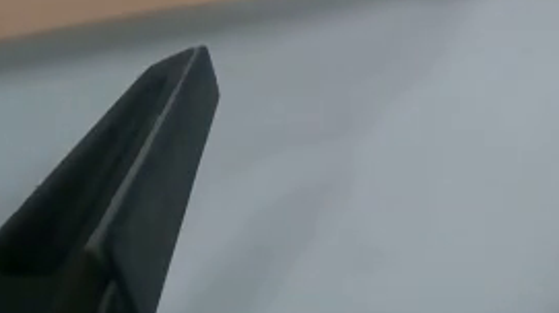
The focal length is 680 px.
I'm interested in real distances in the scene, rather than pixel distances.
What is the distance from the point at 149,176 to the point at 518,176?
0.724ft

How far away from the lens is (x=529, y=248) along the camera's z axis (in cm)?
33.8

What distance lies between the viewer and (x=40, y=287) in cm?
8.0

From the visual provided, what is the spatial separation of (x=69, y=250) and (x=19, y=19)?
0.292ft

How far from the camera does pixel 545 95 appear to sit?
0.799ft

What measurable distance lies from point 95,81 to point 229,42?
0.122 ft

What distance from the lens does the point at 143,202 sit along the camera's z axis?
96mm

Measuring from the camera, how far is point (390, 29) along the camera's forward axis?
20.0cm

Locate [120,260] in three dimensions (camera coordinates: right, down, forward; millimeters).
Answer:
(-18, 12, 88)

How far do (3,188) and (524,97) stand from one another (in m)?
0.18

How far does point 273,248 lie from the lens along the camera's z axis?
283 millimetres

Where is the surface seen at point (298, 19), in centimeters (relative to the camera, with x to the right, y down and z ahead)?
(0.6, -3.9, 19.1)

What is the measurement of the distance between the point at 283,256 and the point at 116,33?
13.6 cm

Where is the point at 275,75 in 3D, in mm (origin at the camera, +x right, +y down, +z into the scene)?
(0, -25, 206)

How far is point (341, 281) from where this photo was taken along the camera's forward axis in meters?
0.32

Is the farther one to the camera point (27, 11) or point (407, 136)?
point (407, 136)

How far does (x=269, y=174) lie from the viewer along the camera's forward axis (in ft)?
0.80

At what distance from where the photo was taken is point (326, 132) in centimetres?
23.3

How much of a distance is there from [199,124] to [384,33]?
0.309ft
